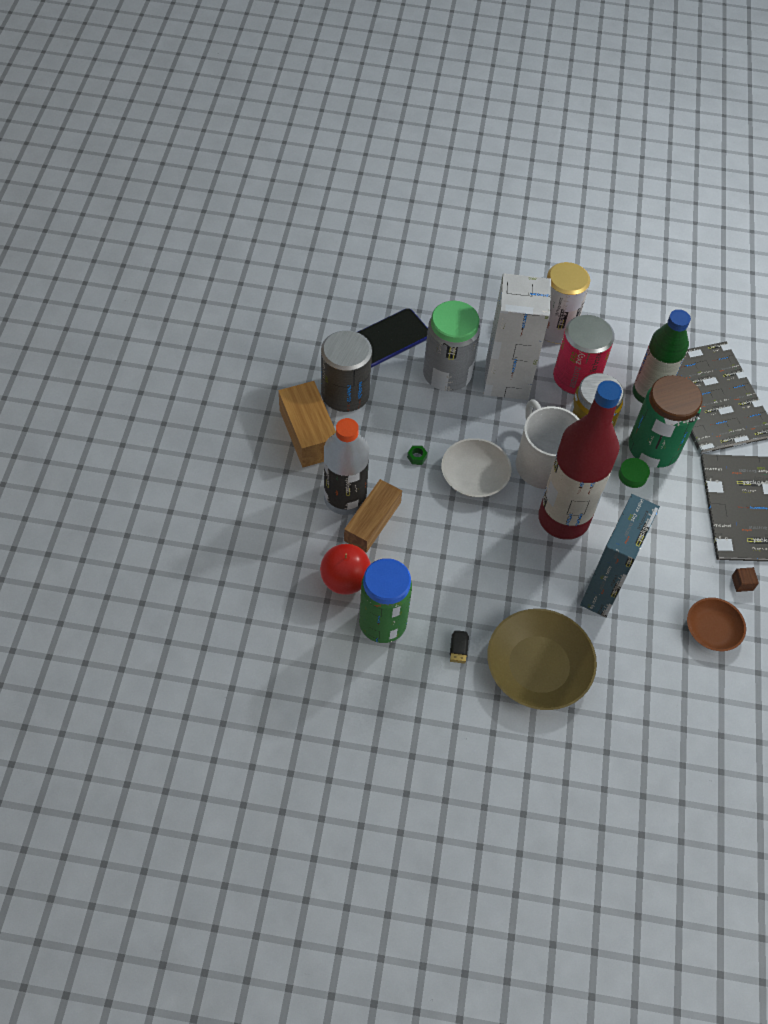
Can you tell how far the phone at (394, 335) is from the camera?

1.77 meters

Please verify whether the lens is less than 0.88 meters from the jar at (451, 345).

No

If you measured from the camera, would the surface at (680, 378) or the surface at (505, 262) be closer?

The surface at (680, 378)

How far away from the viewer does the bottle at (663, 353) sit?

1.63 meters

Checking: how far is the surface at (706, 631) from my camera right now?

1.53 meters

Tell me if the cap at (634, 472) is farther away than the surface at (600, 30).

No

